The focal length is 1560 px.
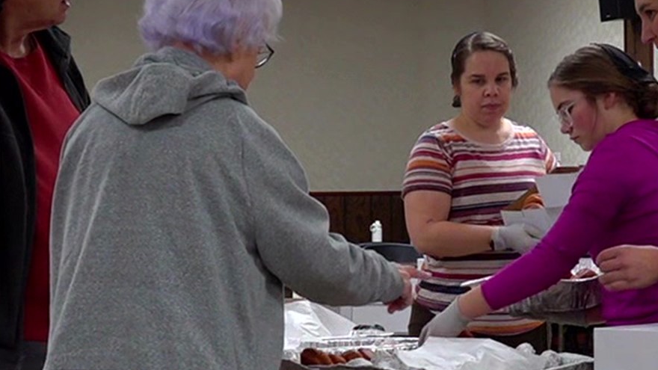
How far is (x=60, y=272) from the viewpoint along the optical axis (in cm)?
217

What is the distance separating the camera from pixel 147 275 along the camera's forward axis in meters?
2.05

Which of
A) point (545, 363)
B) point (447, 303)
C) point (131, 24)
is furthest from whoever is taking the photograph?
point (131, 24)

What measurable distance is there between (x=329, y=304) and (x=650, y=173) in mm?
806

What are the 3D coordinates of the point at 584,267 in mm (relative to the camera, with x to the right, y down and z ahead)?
(556, 179, 3366)

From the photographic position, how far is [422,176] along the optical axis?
3.88 m

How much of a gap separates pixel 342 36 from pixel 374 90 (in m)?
0.52

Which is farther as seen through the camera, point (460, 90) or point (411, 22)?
point (411, 22)

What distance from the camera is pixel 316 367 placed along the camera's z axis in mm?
2602

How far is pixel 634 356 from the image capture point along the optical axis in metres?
2.14

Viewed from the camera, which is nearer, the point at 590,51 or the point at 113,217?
the point at 113,217

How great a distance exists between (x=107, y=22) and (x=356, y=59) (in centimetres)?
208

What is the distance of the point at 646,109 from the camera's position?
300 cm

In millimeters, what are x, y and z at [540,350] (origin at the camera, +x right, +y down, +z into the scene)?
(1072, 836, 7821)

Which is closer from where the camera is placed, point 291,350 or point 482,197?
point 291,350

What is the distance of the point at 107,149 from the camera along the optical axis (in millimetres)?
2107

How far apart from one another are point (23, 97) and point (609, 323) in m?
1.17

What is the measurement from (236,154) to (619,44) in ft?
29.3

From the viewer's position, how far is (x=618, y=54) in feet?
10.2

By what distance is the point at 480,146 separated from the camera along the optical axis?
391 cm

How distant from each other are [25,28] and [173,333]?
0.93 m

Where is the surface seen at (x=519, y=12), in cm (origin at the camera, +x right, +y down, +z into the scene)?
(151, -137, 1237)

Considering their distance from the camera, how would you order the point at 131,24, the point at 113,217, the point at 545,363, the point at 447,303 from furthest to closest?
the point at 131,24
the point at 447,303
the point at 545,363
the point at 113,217
